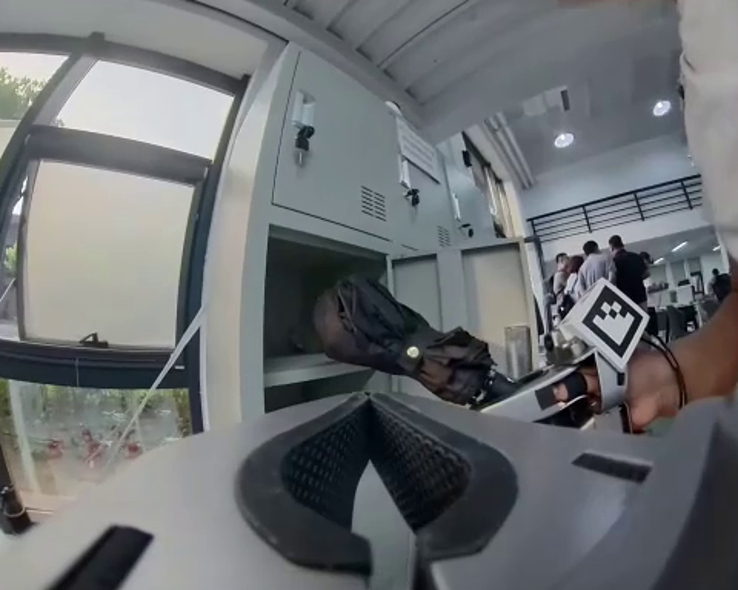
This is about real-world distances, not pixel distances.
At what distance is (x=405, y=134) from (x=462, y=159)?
2283 mm

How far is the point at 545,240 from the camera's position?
5.439 m

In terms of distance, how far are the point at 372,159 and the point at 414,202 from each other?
5.57 inches

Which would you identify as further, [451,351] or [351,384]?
[351,384]

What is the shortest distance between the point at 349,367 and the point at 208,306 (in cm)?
41.6

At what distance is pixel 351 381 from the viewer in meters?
0.560

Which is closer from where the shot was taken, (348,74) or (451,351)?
(451,351)

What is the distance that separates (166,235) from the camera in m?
0.798

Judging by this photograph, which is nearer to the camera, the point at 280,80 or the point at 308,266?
the point at 280,80

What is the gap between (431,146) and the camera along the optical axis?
722 millimetres

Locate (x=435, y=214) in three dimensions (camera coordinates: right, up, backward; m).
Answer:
(0.200, 0.239, -0.653)

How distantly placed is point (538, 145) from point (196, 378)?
292.07 inches

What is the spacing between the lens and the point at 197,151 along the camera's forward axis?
85.7 cm

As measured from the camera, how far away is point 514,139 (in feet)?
13.777

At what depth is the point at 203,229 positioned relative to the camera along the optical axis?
2.647 ft

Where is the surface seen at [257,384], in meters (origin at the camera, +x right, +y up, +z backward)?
(-0.139, -0.115, -0.266)

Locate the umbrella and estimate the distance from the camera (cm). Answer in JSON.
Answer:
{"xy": [397, 332], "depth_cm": 24.4}

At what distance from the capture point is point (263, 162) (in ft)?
0.997
